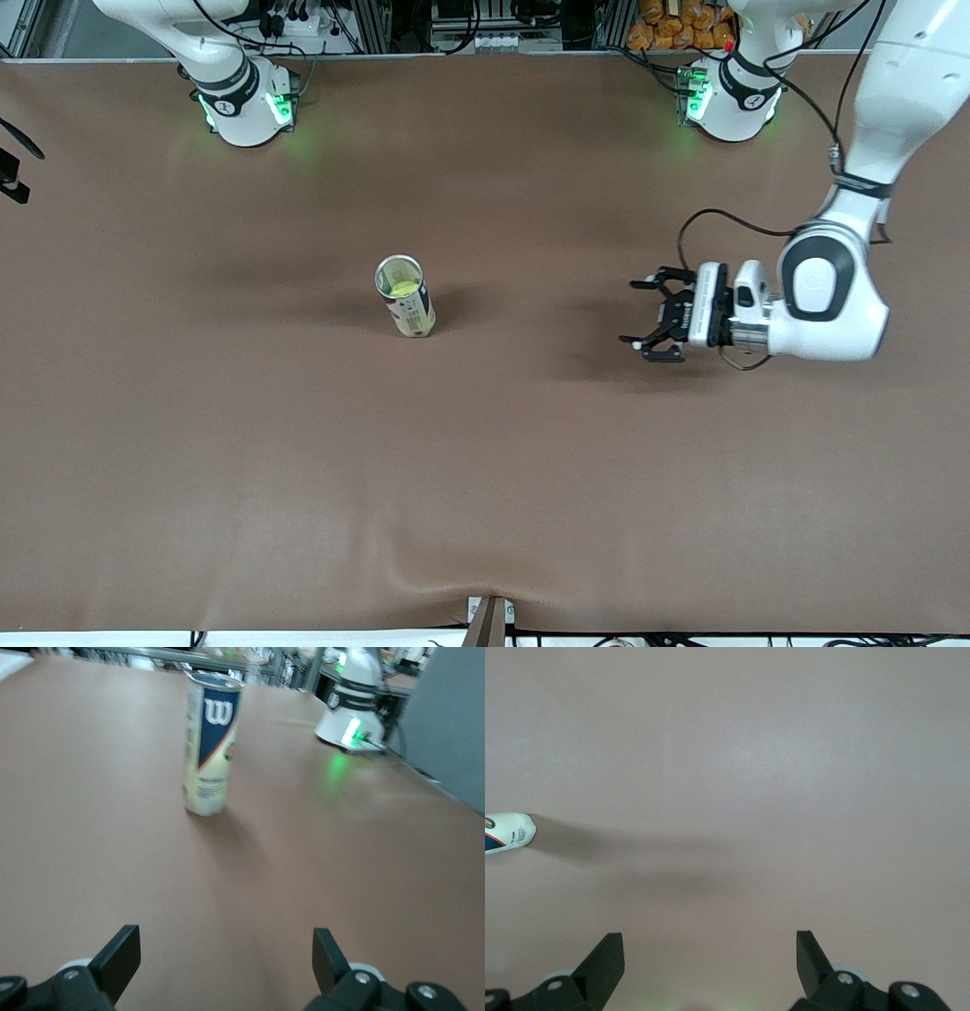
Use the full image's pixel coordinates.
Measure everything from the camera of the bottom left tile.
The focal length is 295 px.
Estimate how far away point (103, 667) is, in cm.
117.8
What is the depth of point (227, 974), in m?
0.300
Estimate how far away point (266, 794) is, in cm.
60.1
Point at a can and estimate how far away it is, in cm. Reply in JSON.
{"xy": [213, 746], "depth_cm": 42.1}
